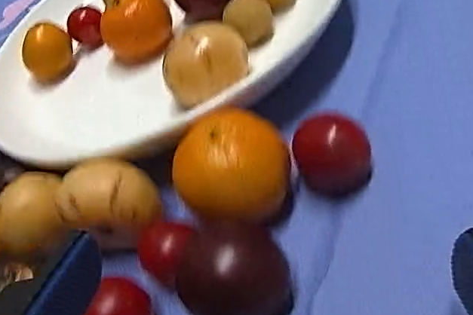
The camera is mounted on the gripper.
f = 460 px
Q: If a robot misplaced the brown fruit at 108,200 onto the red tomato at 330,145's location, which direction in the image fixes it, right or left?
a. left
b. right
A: a.
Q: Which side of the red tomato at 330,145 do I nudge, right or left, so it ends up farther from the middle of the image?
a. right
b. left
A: b.
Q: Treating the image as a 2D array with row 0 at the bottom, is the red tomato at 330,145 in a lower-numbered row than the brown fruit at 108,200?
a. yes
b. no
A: b.
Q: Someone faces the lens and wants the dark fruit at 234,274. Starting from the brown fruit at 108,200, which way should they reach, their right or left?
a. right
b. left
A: b.
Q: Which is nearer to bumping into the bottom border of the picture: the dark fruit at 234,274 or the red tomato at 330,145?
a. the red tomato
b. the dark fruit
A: b.
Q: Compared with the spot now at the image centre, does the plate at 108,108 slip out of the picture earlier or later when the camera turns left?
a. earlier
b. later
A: b.
